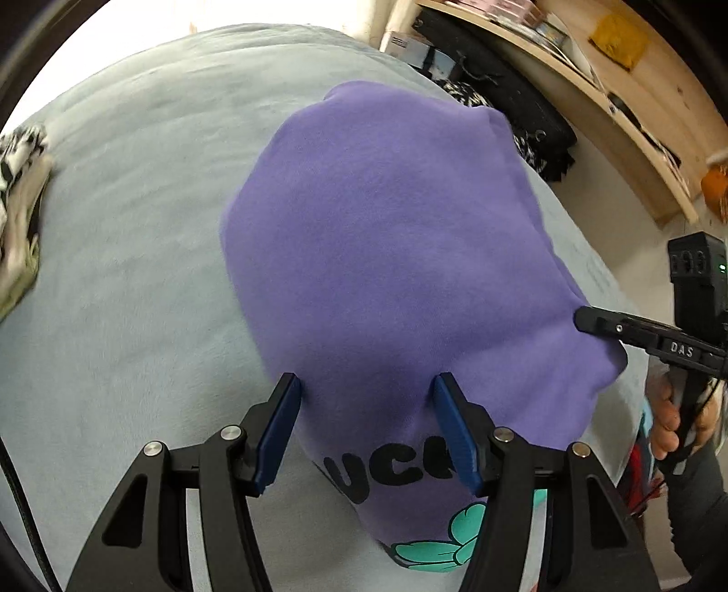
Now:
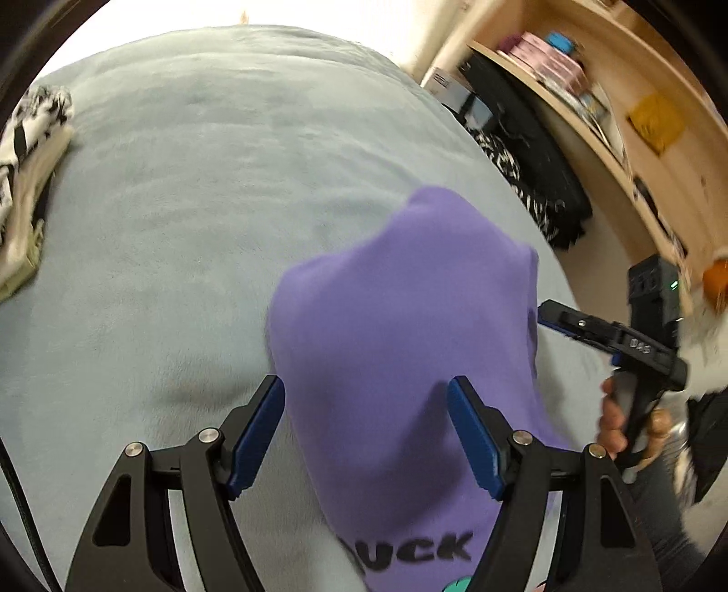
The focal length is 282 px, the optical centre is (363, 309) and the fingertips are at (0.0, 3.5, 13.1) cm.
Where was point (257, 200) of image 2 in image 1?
[225, 165]
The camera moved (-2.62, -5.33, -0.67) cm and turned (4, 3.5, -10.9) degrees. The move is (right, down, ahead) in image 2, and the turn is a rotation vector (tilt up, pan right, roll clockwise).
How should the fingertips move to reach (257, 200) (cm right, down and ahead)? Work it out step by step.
Match in image 1: (225, 165)
Lens distortion: too large to triangulate
Depth ≈ 25.6 cm
Right of the camera ≈ -10.7 cm
Down from the camera ≈ -11.1 cm
From the fingertips = (right, down, depth) − fingertips = (-10.7, -11.1, 25.6) − (0.0, 3.5, 13.1) = (-10.7, -14.6, 12.5) cm
Between the fingers? no
